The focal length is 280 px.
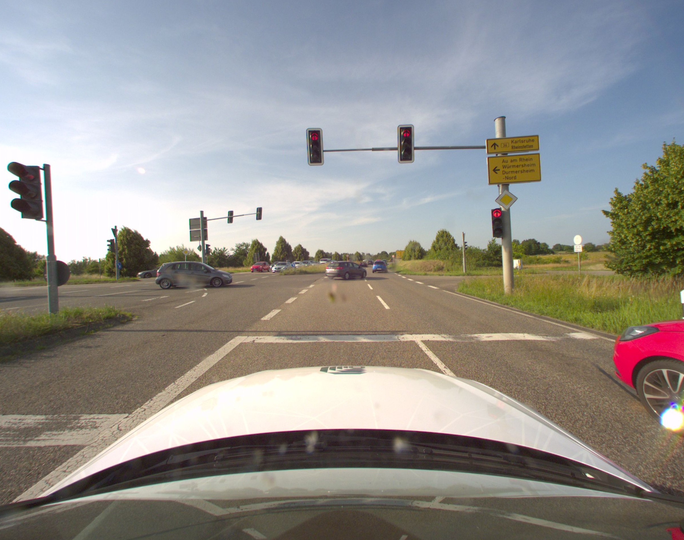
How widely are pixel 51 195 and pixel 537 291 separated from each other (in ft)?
45.0

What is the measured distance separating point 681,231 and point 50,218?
2391cm

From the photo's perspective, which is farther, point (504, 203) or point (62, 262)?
point (504, 203)

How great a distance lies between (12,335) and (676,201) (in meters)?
22.1

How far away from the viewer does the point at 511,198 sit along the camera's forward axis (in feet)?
35.5

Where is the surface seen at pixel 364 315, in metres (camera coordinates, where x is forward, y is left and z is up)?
(7.78, -0.64, -1.25)

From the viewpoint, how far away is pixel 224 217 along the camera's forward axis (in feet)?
101

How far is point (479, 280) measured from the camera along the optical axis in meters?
12.8

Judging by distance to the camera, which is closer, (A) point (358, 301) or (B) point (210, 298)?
(A) point (358, 301)

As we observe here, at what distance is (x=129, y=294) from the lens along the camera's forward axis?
548 inches

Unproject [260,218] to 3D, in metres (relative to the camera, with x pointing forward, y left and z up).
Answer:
(30.43, 9.12, 5.65)

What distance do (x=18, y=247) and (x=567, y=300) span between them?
197 ft

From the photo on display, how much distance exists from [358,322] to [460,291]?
26.5 feet

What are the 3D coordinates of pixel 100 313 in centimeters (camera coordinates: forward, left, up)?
(710, 625, -111)

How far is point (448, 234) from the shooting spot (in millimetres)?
46645

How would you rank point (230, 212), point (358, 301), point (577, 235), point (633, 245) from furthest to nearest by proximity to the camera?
point (230, 212) > point (577, 235) > point (633, 245) > point (358, 301)

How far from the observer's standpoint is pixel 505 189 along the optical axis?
10.9 metres

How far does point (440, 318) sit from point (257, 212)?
27.1 metres

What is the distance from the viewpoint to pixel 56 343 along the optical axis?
17.5 feet

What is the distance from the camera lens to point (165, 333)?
5973mm

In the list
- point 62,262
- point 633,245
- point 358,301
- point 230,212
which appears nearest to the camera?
point 62,262

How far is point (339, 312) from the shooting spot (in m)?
8.34

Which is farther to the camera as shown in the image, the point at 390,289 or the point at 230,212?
the point at 230,212
